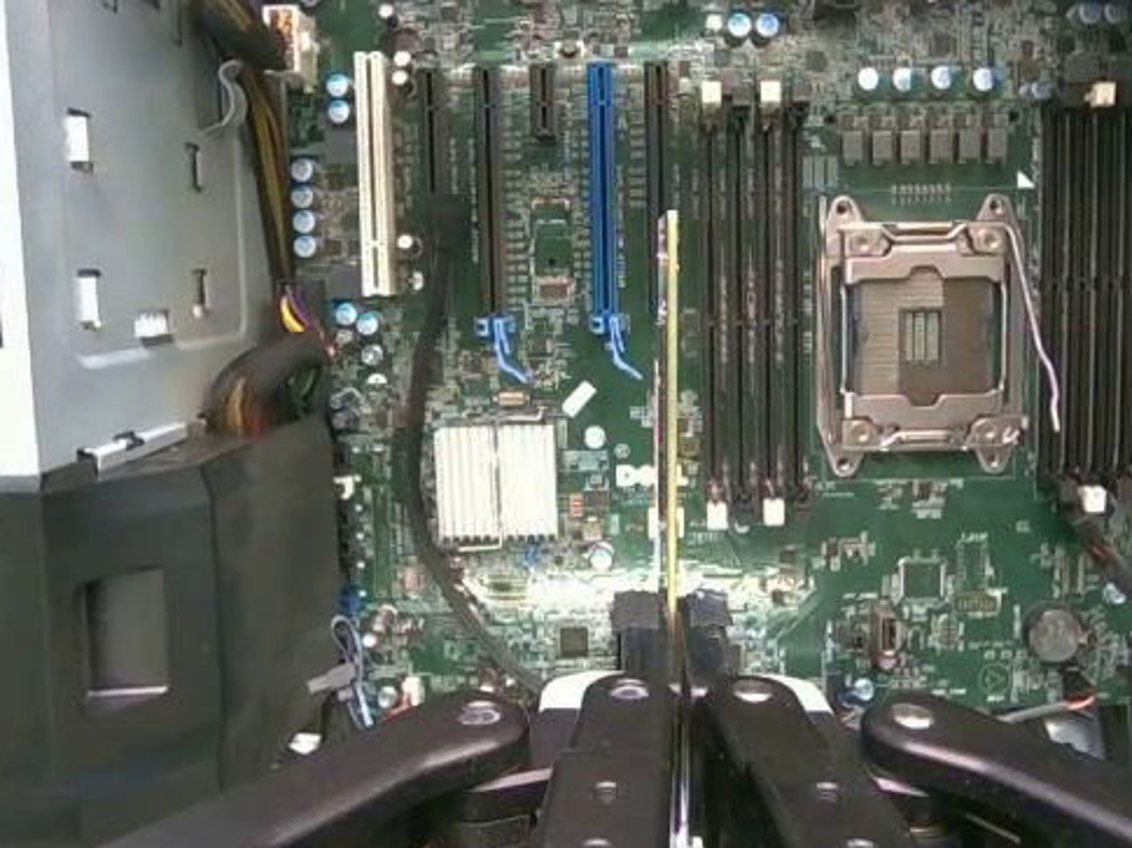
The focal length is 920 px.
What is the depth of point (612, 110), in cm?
33.3
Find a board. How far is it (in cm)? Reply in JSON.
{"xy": [951, 547], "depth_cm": 34.6}
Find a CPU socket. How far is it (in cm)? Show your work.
Location: (920, 349)
Edge pixels: (920, 223), (920, 452)
Apparent span = 452 - 223 = 229 px
Real span ≈ 8.4 cm
Distance from the camera = focal length × real span / apparent span = 920 × 8.4 / 229 = 33.7 cm
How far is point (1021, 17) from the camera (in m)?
0.33
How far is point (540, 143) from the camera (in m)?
0.34
